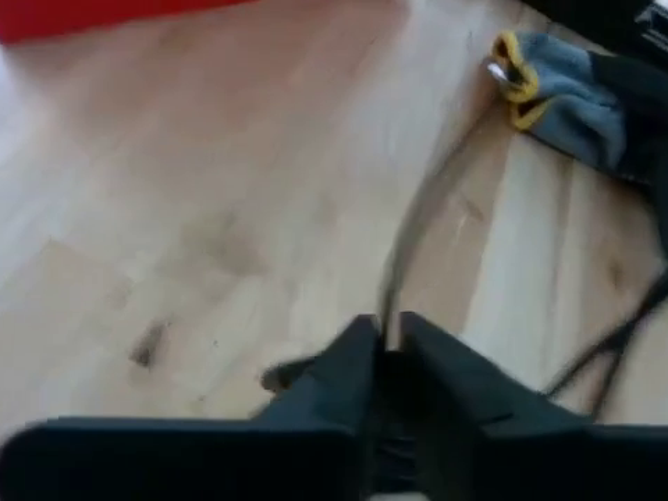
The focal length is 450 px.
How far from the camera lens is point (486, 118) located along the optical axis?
278 millimetres

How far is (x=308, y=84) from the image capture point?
0.249 meters

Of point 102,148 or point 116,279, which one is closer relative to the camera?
point 116,279

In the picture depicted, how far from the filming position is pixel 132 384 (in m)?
0.156

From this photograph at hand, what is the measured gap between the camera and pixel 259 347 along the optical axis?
175 millimetres

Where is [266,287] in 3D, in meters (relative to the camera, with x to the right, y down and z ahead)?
(-0.028, 0.015, 0.187)

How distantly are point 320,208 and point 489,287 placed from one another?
0.090 m

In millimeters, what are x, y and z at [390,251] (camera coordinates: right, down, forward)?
(27, 0, 212)

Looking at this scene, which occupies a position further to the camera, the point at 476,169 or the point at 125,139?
the point at 476,169

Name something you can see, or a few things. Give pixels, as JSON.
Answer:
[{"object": "thin cord", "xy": [394, 290]}]

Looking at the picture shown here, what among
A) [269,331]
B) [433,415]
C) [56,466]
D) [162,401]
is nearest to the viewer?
[56,466]

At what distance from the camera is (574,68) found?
258 millimetres

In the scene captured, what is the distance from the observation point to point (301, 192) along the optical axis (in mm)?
213

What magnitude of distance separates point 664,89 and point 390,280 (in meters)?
0.195

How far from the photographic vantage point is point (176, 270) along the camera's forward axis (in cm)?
17.9

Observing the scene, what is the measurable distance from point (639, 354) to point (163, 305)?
0.229m

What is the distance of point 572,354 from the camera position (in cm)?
21.4

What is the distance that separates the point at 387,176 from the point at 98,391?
160 mm
